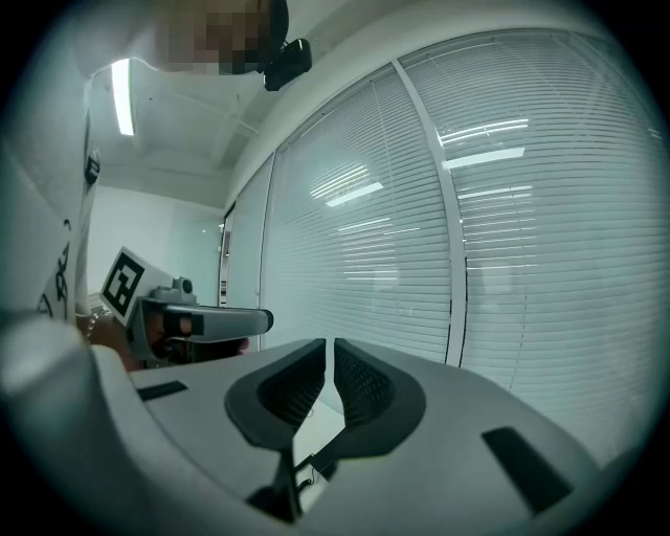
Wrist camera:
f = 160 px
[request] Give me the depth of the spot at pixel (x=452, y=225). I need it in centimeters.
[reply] 30.6 cm
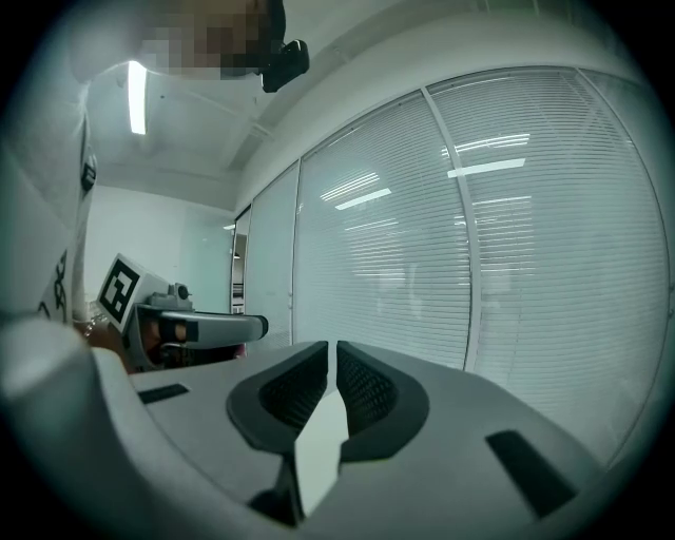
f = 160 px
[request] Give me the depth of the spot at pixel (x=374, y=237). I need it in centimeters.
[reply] 72.8 cm
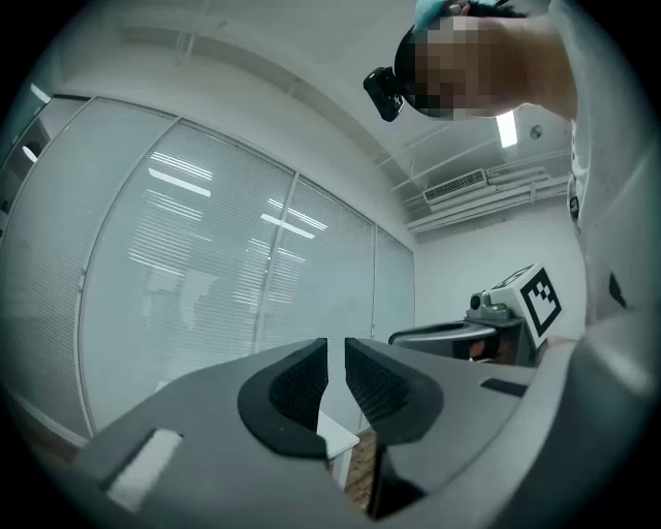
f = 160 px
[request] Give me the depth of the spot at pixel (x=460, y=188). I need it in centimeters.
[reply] 152.1 cm
